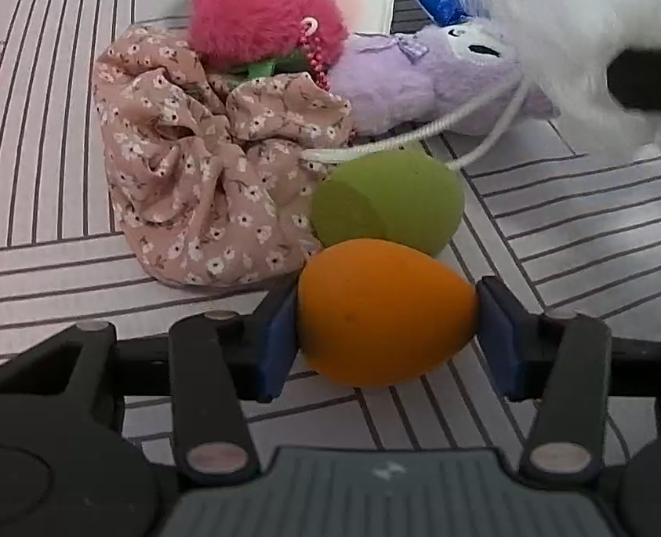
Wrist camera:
Operator: Which is the far one, the point at <459, 120> or the point at <341, 373>?
Robot: the point at <459, 120>
Operator: Please determine how far apart the point at <193, 38> and the point at <459, 120> are.
Robot: 10.3 centimetres
Operator: Determine the distance from the point at <283, 343> to the point at <3, 115>.
Robot: 18.3 centimetres
Operator: Compute the depth of the point at <283, 343> in camera coordinates.
Robot: 12.9 centimetres
Operator: Depth comparison between the point at <147, 102> and the point at <3, 115>: which is farther?
Robot: the point at <3, 115>
Operator: Quick one: depth of the point at <382, 104>?
Robot: 21.1 centimetres
